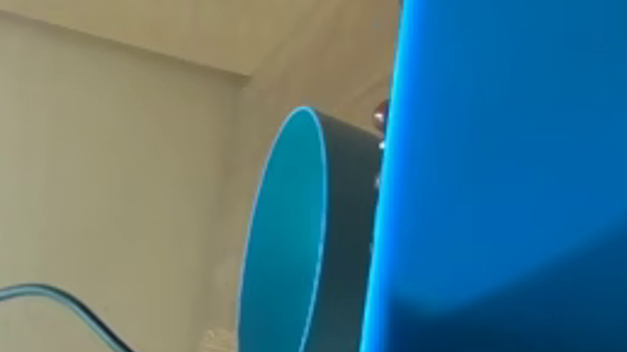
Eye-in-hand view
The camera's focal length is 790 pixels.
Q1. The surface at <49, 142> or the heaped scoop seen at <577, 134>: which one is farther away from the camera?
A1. The surface at <49, 142>.

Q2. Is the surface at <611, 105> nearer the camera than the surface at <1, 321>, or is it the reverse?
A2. The surface at <611, 105>.

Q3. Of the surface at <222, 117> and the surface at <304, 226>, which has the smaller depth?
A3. The surface at <304, 226>.

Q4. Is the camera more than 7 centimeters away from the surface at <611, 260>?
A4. Yes.

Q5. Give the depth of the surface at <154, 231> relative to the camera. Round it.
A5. 128 centimeters.

